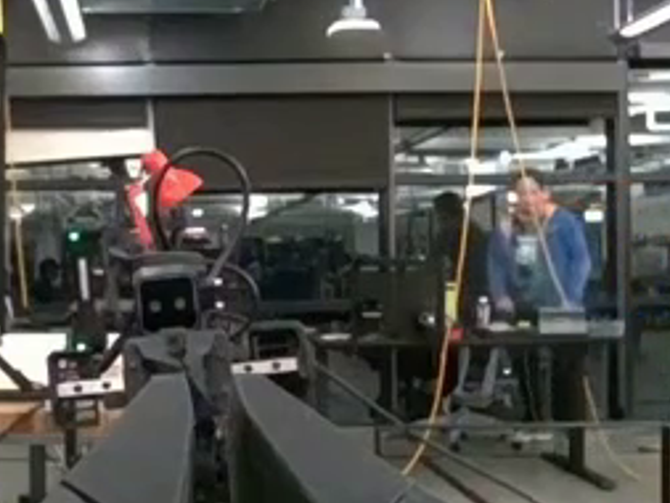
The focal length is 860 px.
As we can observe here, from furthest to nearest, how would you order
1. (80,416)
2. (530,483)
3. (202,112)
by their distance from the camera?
(202,112) > (530,483) > (80,416)

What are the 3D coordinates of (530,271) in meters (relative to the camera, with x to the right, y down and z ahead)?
(0.907, 0.099, 4.454)

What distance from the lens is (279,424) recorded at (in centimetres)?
9.0

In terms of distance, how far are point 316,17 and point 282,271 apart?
132.7 cm

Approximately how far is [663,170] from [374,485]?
16.889 ft

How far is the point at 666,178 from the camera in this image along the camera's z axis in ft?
16.165

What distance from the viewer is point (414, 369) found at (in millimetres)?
4339

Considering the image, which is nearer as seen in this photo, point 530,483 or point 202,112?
point 530,483

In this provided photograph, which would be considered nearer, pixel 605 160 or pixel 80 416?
pixel 80 416

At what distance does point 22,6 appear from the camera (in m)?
4.288

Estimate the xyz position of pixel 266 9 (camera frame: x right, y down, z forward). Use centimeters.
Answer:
(-37.1, -125.3, 452.5)

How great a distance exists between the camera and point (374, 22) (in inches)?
181.61

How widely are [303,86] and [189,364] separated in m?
4.076

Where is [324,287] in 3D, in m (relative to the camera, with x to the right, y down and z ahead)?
(-0.074, 0.182, 4.473)

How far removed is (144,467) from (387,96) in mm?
4611

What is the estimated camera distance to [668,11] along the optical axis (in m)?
4.779

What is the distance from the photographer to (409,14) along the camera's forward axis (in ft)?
15.314

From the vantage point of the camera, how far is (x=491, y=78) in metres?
4.736

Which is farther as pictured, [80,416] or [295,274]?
[295,274]

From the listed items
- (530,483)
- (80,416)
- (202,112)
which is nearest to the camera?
(80,416)

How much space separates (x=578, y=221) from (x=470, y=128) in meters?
0.699

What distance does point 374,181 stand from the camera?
455.2 centimetres

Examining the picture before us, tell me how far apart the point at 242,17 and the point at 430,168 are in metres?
1.239
